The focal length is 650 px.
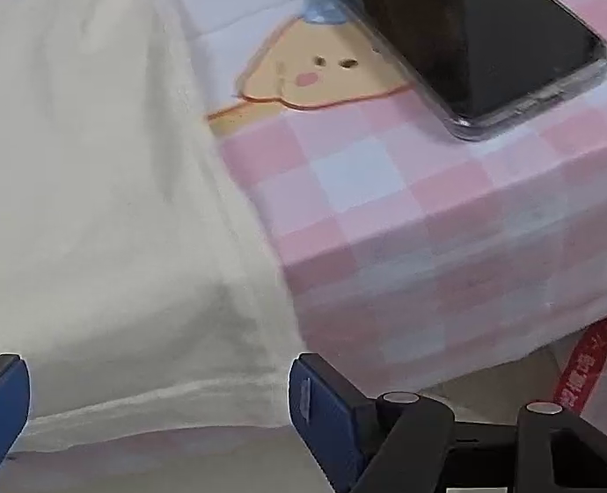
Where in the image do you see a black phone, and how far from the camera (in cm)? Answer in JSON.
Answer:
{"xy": [458, 21], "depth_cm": 24.9}

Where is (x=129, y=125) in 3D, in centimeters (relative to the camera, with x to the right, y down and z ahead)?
(-7.1, -5.0, 26.0)

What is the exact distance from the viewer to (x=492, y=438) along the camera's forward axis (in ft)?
0.294

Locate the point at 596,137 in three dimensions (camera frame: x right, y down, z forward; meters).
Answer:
(0.105, -0.036, 0.214)

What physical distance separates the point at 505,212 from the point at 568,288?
0.075 meters

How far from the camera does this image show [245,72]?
0.883ft

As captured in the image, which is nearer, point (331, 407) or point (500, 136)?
point (331, 407)

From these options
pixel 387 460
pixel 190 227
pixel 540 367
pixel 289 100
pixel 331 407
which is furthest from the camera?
pixel 540 367

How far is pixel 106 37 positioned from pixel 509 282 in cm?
22.2

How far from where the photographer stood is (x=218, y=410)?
0.768ft

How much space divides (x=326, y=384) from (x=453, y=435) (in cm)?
2.9

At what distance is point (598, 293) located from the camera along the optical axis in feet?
0.934

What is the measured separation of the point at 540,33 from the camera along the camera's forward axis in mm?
235

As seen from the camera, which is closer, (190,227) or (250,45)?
(190,227)

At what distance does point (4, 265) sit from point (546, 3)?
9.43 inches

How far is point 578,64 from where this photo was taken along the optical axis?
8.77 inches

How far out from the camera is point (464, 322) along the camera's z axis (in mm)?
263

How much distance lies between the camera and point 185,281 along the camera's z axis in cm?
20.9
